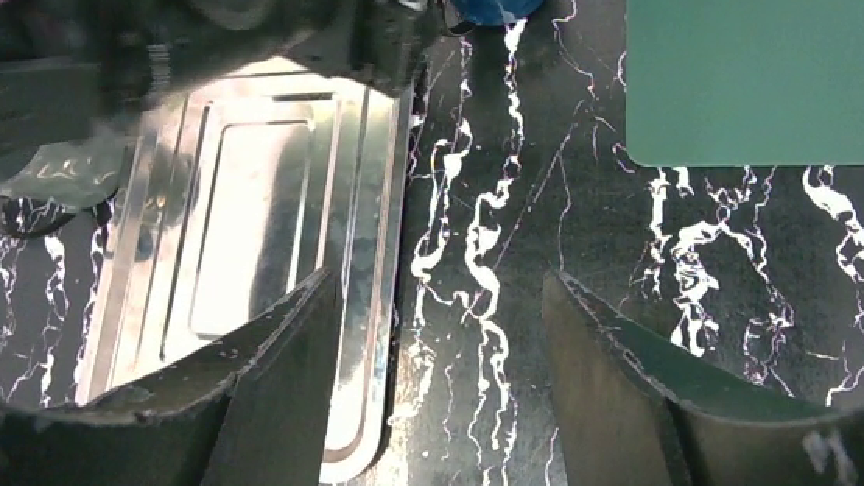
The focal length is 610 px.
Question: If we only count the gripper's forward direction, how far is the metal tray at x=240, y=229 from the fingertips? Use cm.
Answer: About 21.6 centimetres, forward only.

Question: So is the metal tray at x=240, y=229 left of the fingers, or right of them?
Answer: Left!

